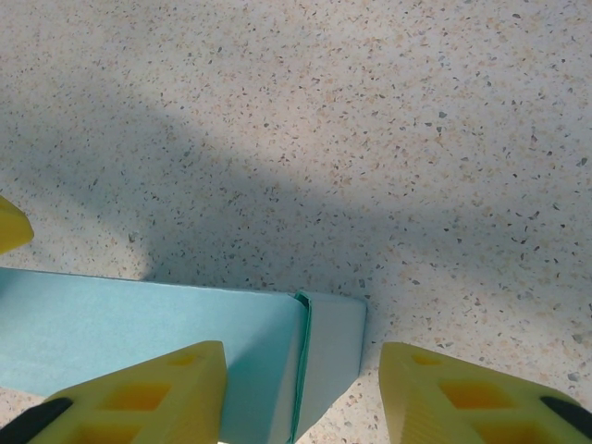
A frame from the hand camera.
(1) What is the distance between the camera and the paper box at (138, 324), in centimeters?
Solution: 11.3 cm.
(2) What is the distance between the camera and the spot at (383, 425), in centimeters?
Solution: 18.2 cm.
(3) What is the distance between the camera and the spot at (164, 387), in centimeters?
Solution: 7.0 cm.
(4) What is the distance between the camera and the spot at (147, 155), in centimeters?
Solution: 27.2 cm.
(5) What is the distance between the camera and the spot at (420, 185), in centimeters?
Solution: 20.1 cm.
